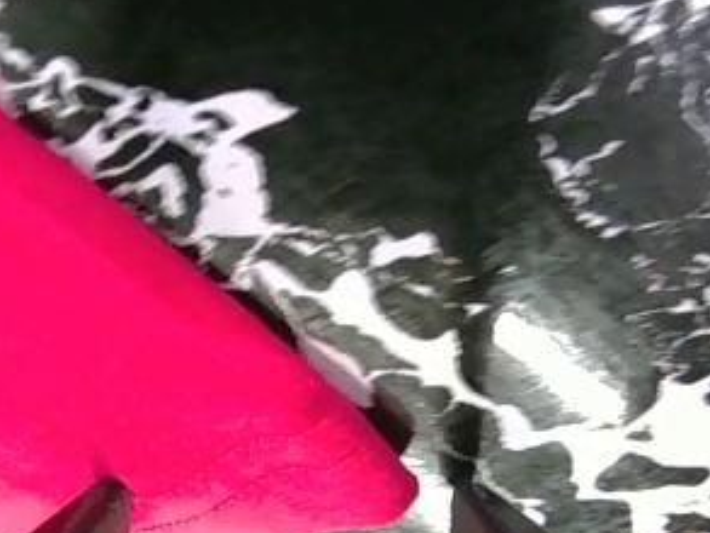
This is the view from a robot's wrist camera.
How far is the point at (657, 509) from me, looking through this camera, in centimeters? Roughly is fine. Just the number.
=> 16
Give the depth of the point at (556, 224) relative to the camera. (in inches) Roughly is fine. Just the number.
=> 5
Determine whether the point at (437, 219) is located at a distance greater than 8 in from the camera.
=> no
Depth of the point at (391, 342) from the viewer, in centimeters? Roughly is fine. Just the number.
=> 13
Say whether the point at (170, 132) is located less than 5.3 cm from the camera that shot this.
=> no
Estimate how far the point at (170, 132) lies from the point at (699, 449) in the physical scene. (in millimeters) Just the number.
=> 94
